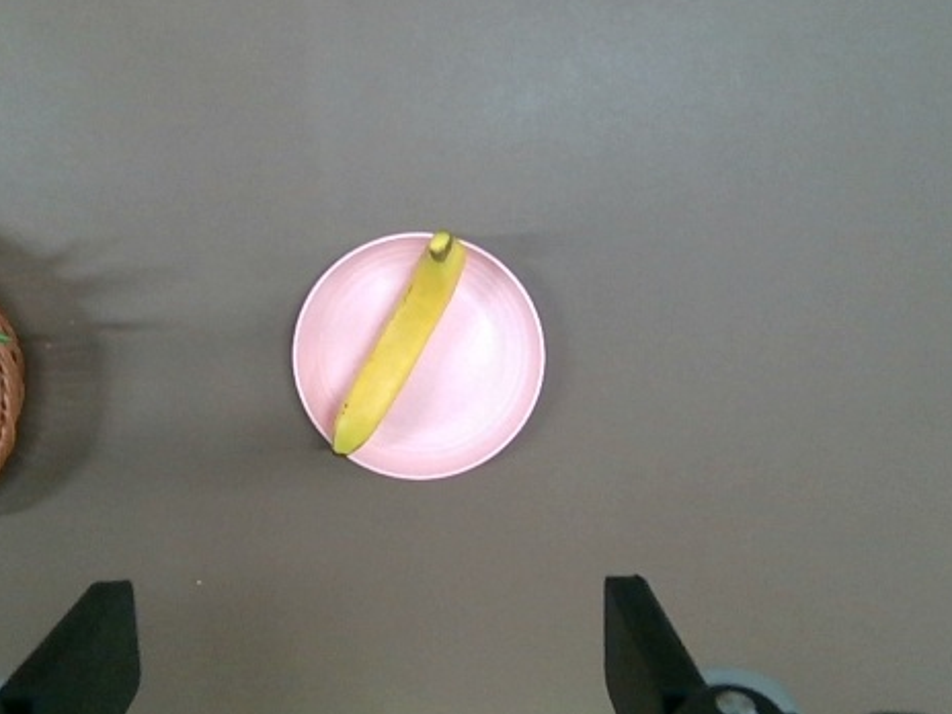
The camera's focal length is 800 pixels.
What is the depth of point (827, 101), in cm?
61.2
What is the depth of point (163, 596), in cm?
68.4
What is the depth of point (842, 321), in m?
0.636
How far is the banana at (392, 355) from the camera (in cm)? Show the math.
Real size ≈ 18.7 cm
Edge pixels: (338, 454), (457, 240)
Apparent size = √((457 − 338)² + (454 − 240)²) = 245 px
Depth = focal length × real size / apparent size = 800 × 18.7 / 245 = 61.1 cm
